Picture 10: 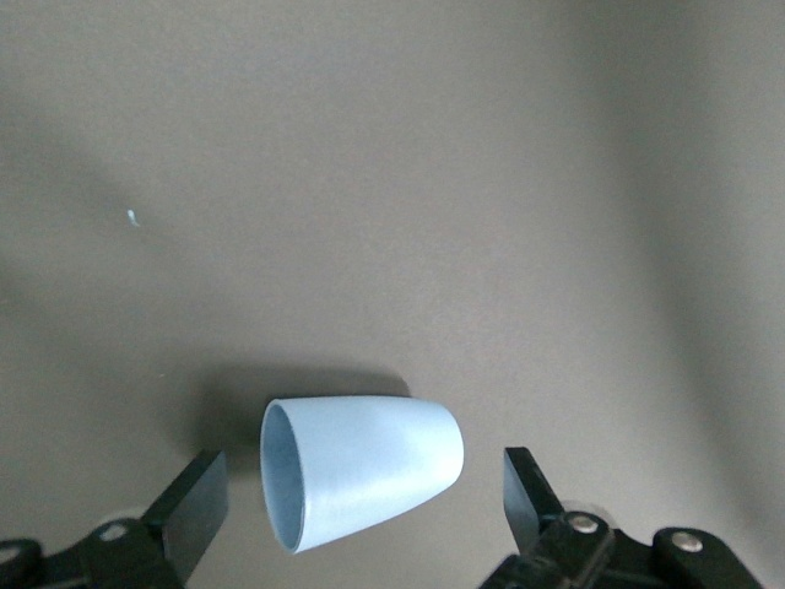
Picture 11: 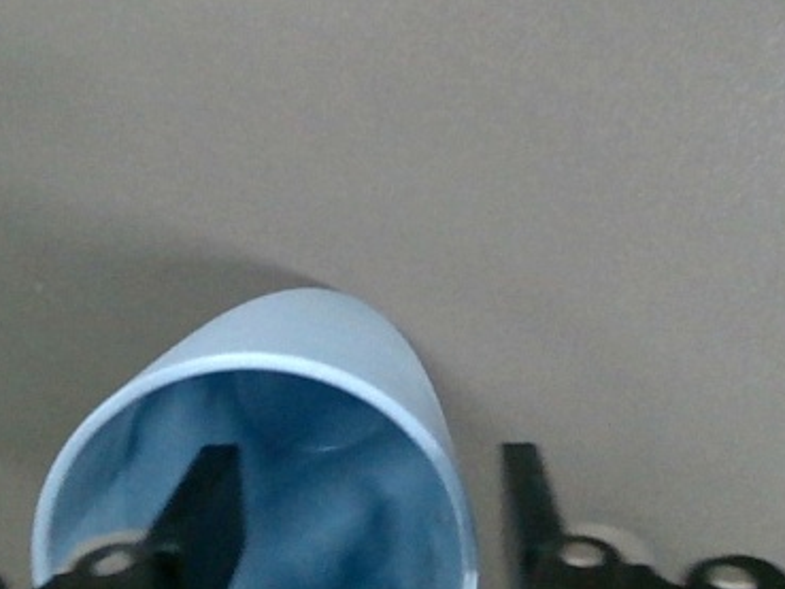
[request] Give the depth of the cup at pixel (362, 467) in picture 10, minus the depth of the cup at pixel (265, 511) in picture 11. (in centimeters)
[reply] 3.7 centimetres
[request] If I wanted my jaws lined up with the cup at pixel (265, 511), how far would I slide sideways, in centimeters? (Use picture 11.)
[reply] Left by 2.9 centimetres
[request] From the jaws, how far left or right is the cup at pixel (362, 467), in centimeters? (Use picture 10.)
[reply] Left by 0.7 centimetres
